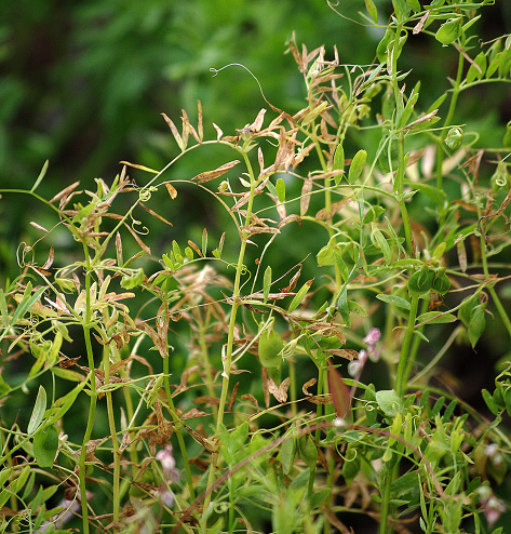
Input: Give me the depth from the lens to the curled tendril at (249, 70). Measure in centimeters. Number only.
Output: 33.7
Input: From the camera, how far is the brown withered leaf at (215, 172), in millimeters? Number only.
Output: 331
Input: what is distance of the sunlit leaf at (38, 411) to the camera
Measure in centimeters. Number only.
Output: 33.5
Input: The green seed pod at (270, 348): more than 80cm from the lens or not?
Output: No
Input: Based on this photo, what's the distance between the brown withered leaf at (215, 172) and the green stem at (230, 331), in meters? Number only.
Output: 0.060
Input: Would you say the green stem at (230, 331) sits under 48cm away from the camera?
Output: Yes
